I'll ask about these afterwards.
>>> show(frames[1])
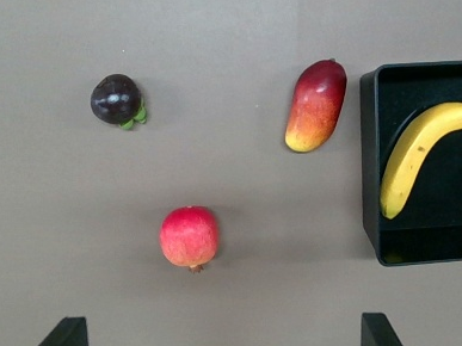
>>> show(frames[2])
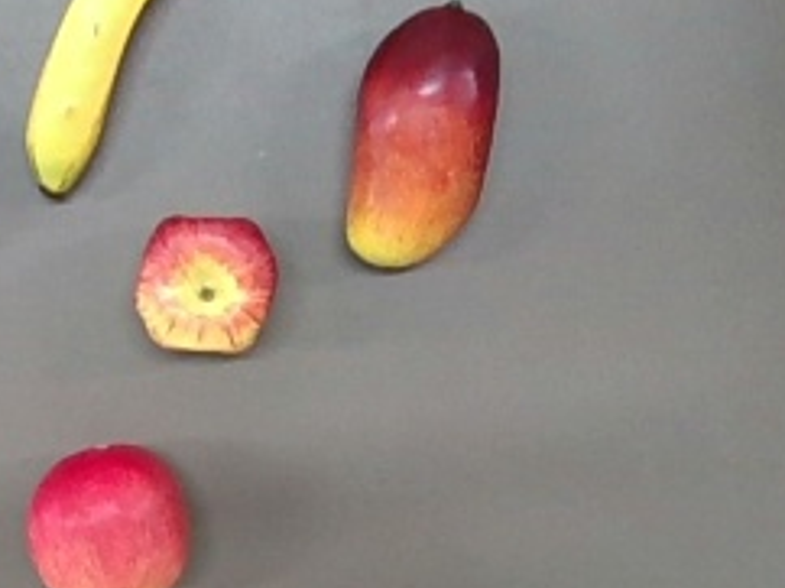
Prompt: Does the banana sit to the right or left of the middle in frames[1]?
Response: right

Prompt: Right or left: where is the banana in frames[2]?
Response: left

